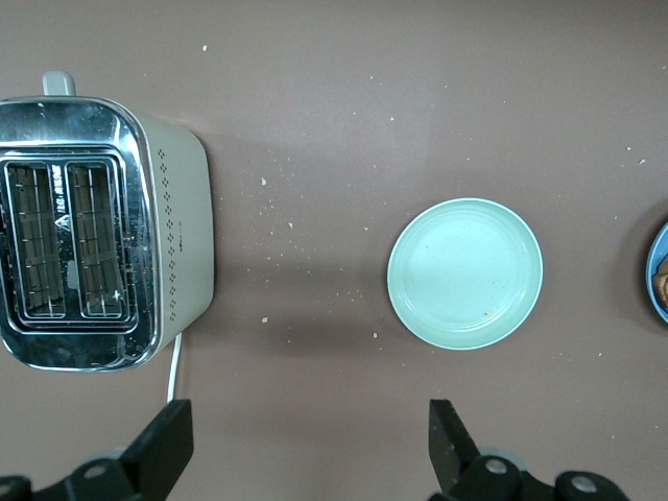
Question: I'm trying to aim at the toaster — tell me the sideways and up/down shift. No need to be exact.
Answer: You'd go 21 cm to the left and 7 cm up.

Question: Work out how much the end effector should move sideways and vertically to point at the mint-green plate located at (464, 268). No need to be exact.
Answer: About 18 cm to the right and 1 cm up.

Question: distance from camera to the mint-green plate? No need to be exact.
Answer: The camera is 53 cm from the mint-green plate.

